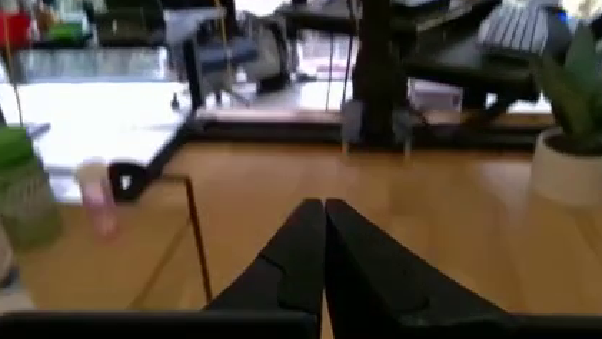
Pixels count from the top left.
Pixel column 203, row 30 sits deeper in the scene than pixel column 39, row 293, by 2.20m.
The Euclidean distance from pixel column 29, row 105 to pixel column 256, row 85 measures 1.47m.
The camera sees pixel column 75, row 198 at a depth of 0.43m.
From the viewpoint of this photo, pixel column 29, row 105 is 2.87m away.
The photo places pixel column 55, row 0 at a depth of 2.58m.
The depth of pixel column 256, row 85 is 2.96m.
By my estimate, pixel column 219, row 26 is 2.68m from the camera.
